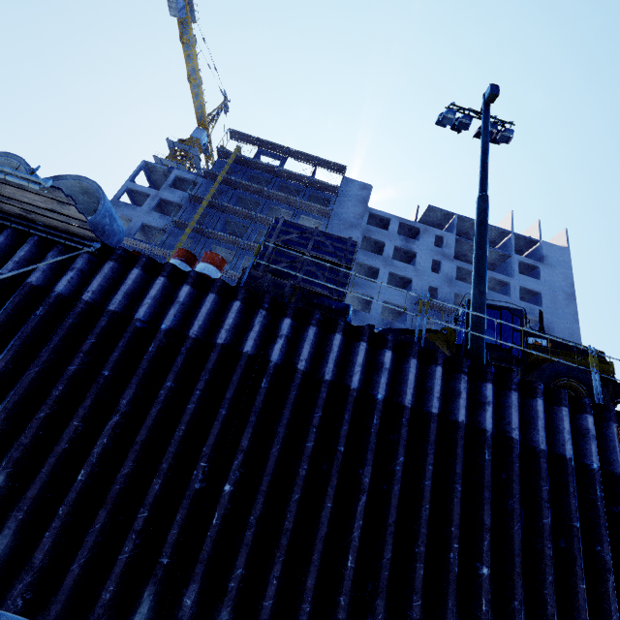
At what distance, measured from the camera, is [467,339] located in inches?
415

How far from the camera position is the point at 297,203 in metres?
36.2

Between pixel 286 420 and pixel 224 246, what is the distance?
3200 cm

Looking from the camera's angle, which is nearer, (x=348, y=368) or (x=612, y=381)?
(x=348, y=368)

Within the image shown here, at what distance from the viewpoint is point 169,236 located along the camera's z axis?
34.0 meters

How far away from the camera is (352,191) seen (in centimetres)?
4078

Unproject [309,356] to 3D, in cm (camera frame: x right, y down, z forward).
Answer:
(-1, 85, 564)

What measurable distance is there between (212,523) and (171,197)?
3877cm

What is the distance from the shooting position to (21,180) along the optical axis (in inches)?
173

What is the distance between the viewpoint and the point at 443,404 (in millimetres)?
5711

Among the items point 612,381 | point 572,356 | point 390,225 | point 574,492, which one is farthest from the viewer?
point 390,225

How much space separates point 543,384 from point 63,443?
1093 cm

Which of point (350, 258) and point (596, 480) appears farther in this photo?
point (350, 258)

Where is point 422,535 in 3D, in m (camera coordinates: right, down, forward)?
(1.70, 3.39, 4.66)

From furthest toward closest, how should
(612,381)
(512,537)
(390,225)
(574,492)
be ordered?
(390,225) > (612,381) > (574,492) > (512,537)

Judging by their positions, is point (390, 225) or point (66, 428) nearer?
point (66, 428)

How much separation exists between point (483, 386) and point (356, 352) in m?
2.51

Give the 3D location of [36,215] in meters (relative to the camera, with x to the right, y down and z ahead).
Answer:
(-4.82, -1.66, 5.46)

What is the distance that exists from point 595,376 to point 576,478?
7.85 feet

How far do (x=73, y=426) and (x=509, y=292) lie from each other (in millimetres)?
43260

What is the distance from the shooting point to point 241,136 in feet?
133

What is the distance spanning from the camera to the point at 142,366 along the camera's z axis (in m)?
5.12

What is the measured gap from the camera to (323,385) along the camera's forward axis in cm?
541
